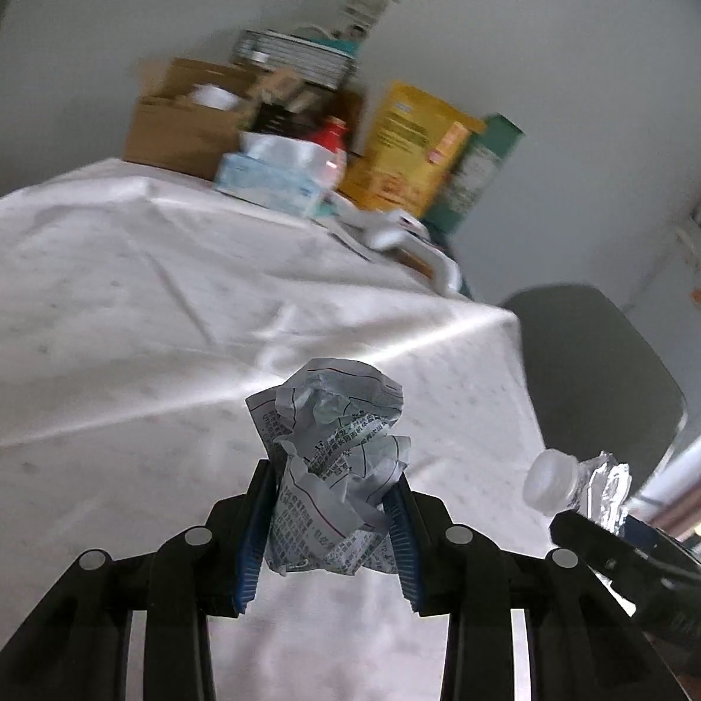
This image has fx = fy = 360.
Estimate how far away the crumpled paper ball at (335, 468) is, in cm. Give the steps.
Real span: about 4.0 cm
Edge pixels: (278, 476), (408, 459)
Span in pixels = sqrt((408 - 278)^2 + (476 - 459)^2) = 131 px
Distance = focal length * real span / span in pixels = 360 * 4.0 / 131 = 11.0 cm
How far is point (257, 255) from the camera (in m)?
0.356
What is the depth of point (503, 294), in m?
0.995
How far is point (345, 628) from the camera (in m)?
0.153
